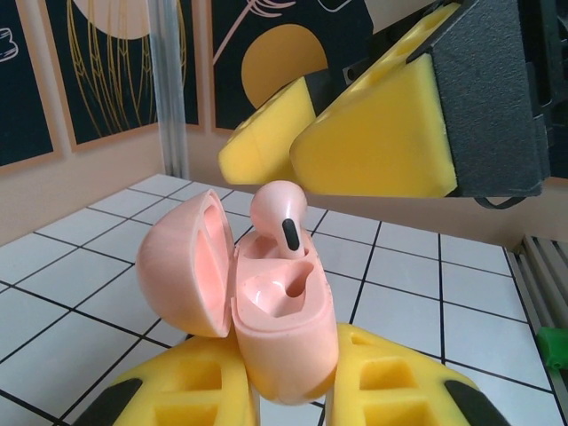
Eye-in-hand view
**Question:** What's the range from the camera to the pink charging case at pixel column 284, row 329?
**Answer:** 6.4 cm.

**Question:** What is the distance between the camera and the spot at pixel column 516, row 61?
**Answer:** 8.8 cm.

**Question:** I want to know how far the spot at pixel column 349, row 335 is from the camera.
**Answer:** 8.1 cm.

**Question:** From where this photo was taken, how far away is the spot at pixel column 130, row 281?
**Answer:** 44.9 cm.

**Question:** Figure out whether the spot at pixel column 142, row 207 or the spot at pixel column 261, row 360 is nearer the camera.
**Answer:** The spot at pixel column 261, row 360.

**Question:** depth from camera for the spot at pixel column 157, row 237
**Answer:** 7.2 cm.

